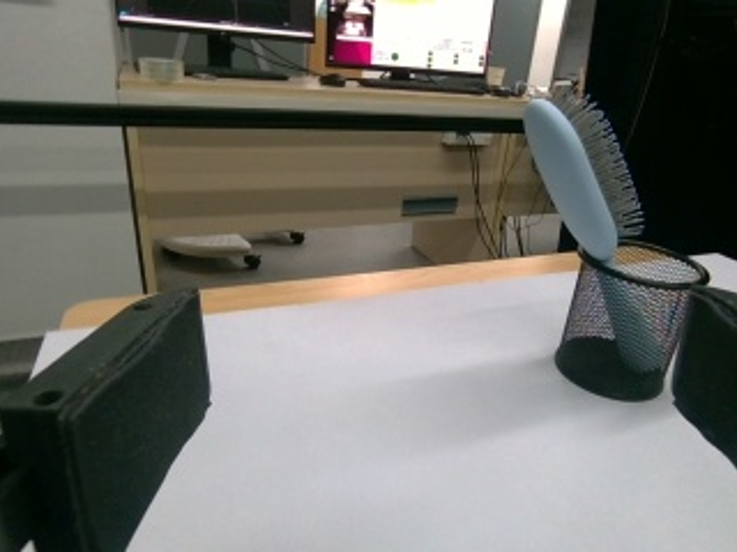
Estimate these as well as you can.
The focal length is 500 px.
Q: In three-dimensional space, how far apart are the spot at pixel (x=581, y=187) and the cup near (x=629, y=318)? Roughly is fine.
A: Close to 0.10 m.
Q: Pick the farther one: the spot at pixel (x=369, y=465) or the spot at pixel (x=107, y=284).
A: That's the spot at pixel (x=107, y=284).
Q: the depth at the brush near (x=579, y=178)? Roughly is fine.
A: 0.30 m.
Q: Does the spot at pixel (x=378, y=238) fall at a range of less than 1.2 m from the camera? True or false?
A: false
Q: Need depth of the cup near (x=629, y=318) from the camera. Roughly is fine.
A: Estimated at 0.34 m.
Q: Who's closer to the camera, the spot at pixel (x=581, y=187) or the spot at pixel (x=705, y=323)?
A: The spot at pixel (x=705, y=323) sits closer.
Q: Depth reading at the spot at pixel (x=21, y=339)? Roughly is fine.
A: Approximately 1.37 m.
Q: What is the distance between the camera and the spot at pixel (x=710, y=132)? Roughly is fine.
A: 1.42 m or so.
